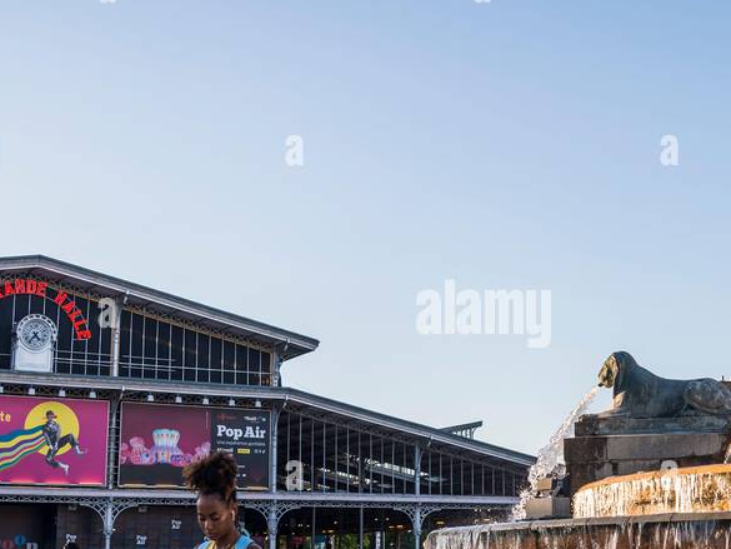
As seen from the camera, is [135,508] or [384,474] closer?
[135,508]

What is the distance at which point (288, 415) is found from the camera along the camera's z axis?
41356 millimetres

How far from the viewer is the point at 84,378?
36.8 metres

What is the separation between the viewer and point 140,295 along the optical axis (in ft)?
131

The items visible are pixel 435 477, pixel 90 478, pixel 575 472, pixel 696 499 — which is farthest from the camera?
pixel 435 477

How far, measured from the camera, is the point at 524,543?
28.0 feet

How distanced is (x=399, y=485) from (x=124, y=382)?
39.1 feet

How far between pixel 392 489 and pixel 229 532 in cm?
3904

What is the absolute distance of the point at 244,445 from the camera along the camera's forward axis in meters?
39.1

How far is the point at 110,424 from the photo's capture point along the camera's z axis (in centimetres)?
3770

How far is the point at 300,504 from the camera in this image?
38.7 metres

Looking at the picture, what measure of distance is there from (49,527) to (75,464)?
7.68ft

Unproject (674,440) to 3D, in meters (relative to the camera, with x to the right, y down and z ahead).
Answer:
(3.69, 1.98, 13.02)

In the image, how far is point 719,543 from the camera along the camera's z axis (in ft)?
23.3

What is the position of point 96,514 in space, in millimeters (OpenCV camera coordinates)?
(-8685, 7843, 37050)

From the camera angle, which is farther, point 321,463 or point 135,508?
point 321,463

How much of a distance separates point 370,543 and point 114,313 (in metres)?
19.2

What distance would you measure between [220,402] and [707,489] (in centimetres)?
3105

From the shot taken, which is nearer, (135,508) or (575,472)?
(575,472)

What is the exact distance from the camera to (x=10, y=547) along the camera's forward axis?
36.1 meters

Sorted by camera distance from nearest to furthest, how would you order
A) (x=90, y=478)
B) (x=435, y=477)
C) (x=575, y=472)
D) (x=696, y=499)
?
(x=696, y=499)
(x=575, y=472)
(x=90, y=478)
(x=435, y=477)

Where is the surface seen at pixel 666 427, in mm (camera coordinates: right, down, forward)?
(3664, 1849, 13273)

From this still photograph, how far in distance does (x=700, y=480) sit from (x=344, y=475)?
3632 cm
